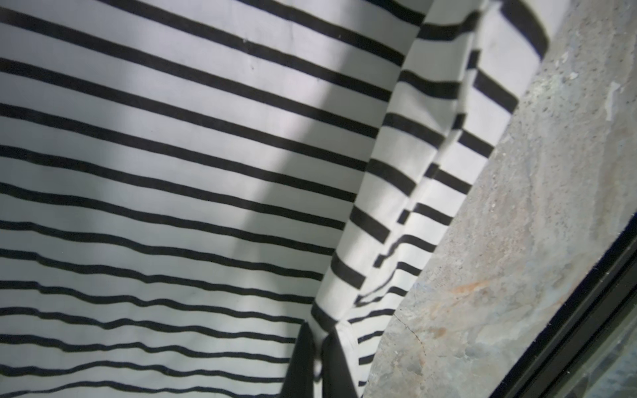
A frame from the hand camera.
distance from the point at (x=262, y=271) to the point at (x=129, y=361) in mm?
109 mm.
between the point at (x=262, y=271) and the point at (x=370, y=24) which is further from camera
The point at (x=262, y=271).
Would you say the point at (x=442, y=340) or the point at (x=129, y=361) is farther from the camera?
The point at (x=442, y=340).
